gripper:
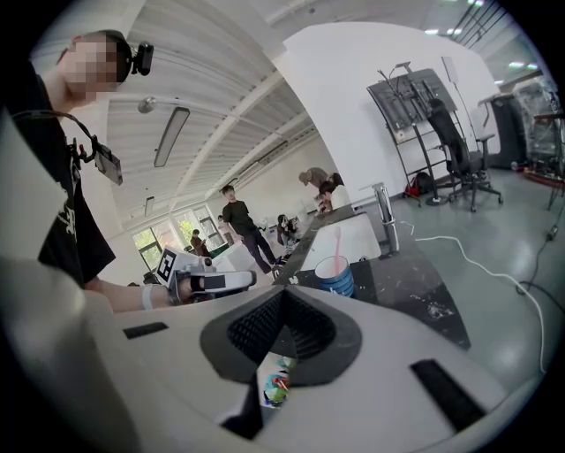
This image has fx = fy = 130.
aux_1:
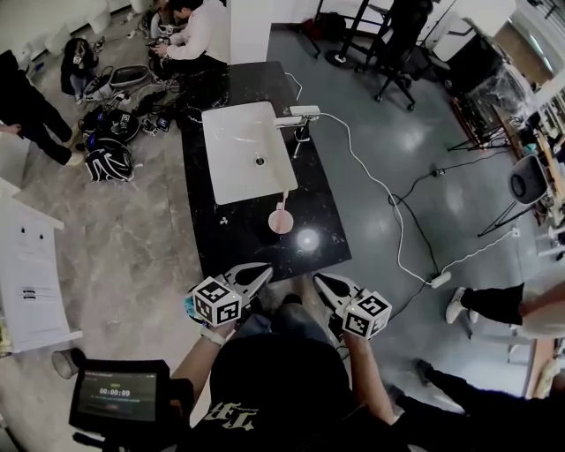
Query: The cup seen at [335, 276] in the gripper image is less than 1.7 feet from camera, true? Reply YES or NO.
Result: YES
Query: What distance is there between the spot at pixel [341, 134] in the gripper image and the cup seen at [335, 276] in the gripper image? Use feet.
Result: 4.9 feet
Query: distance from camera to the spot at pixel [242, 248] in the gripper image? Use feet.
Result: 10.1 feet
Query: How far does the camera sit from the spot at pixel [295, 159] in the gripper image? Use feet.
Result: 15.0 feet
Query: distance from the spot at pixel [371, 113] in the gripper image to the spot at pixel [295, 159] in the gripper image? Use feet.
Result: 10.9 feet
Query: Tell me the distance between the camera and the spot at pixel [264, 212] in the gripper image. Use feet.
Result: 18.5 feet
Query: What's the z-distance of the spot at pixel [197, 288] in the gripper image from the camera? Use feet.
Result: 0.6 feet
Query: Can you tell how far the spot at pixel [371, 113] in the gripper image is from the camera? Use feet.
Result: 4.7 feet
